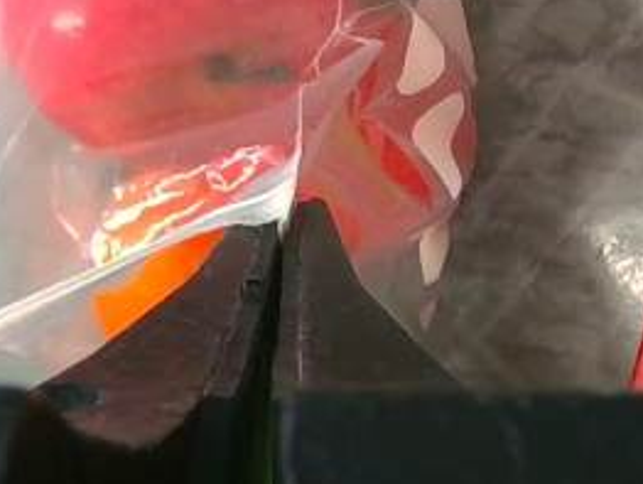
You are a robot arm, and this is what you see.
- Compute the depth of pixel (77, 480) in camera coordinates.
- Roughly 0.045 meters.
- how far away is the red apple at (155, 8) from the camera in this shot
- Estimated at 0.182 meters.
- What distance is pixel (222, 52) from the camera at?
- The camera is 0.186 meters from pixel (222, 52).
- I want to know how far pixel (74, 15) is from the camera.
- Looks like 0.178 meters.
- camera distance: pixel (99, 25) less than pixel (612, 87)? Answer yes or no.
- yes
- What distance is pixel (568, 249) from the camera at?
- Its depth is about 0.306 meters.
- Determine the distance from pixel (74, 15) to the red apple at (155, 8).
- Estimated: 0.015 meters.
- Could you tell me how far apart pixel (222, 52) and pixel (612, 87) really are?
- Close to 0.148 meters.
